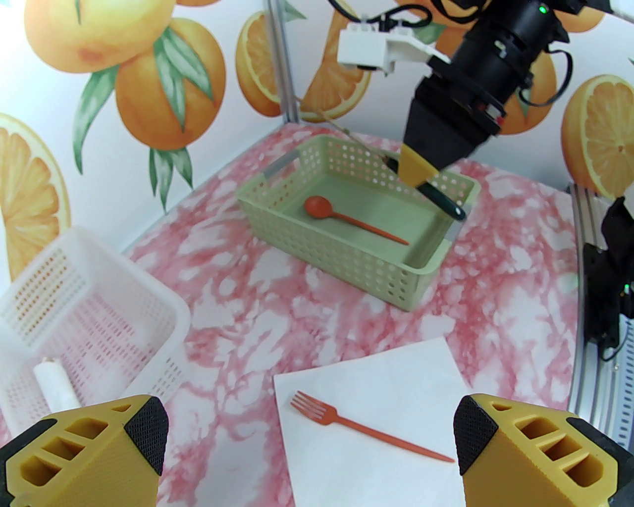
Advance the TCP 11 centimetres along its approach direction: would it remain short of the napkin at (406, 391)?
A) No
B) Yes
=> B
How far must I translate sideways so my jaws align with the napkin at (406, 391)?
A) left 11.3 centimetres
B) right 11.3 centimetres
=> B
In the image from the wrist camera, what shift lines the gripper up on the fork at (318, 411)?
A) left 2.1 centimetres and up 20.2 centimetres
B) left 2.1 centimetres and down 20.2 centimetres
C) right 2.1 centimetres and down 20.2 centimetres
D) right 2.1 centimetres and up 20.2 centimetres
=> C
How much space is there between your fingertips and the spoon at (318, 206)?
A) 91.2 centimetres
B) 187.1 centimetres
C) 44.4 centimetres
D) 384.1 centimetres
=> C
How far forward, along the gripper's axis, is the fork at (318, 411) from the tips of the jaws?
A) 50.6 centimetres
B) 14.6 centimetres
C) 94.3 centimetres
D) 27.2 centimetres
=> B
